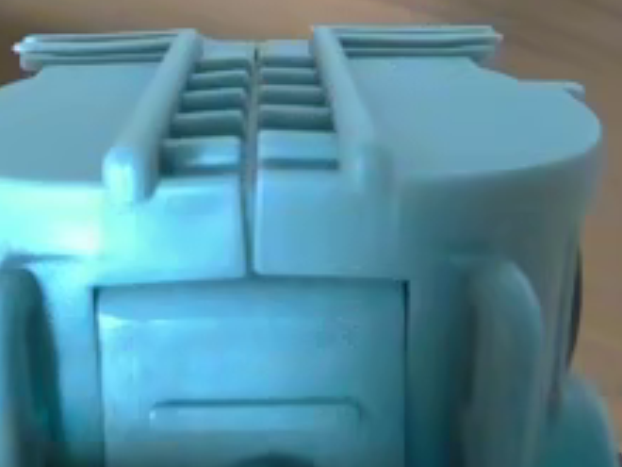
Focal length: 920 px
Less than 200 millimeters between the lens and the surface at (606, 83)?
no

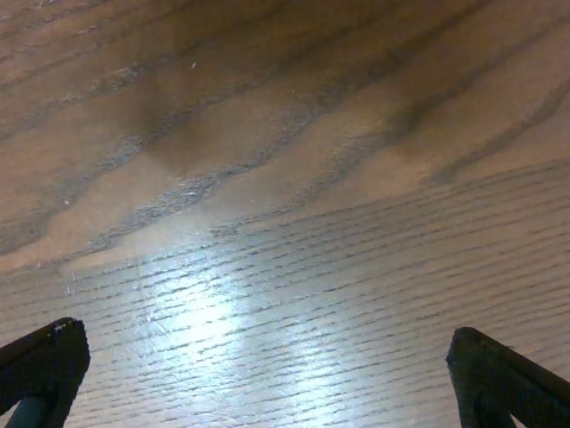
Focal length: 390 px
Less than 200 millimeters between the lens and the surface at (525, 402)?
yes

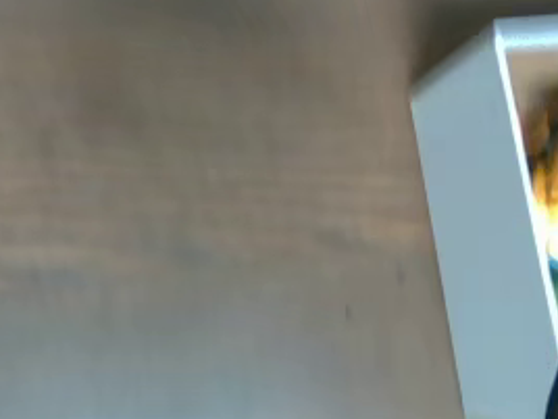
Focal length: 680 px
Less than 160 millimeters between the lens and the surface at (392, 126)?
no

